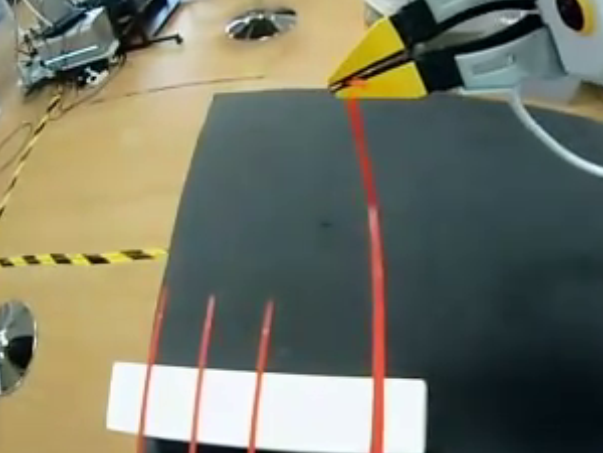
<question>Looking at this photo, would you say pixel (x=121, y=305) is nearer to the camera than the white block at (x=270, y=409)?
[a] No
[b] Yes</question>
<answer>[a] No</answer>
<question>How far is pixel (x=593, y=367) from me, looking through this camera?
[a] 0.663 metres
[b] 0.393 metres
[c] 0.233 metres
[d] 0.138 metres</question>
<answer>[b] 0.393 metres</answer>
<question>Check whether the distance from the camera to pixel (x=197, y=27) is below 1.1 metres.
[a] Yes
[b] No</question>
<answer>[b] No</answer>
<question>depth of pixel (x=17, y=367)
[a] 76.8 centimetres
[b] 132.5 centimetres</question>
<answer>[b] 132.5 centimetres</answer>
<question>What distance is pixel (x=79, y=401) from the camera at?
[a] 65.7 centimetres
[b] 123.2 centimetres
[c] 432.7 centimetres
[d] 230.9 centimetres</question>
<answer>[b] 123.2 centimetres</answer>
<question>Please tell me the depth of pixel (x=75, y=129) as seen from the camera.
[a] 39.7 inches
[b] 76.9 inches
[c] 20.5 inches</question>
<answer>[b] 76.9 inches</answer>
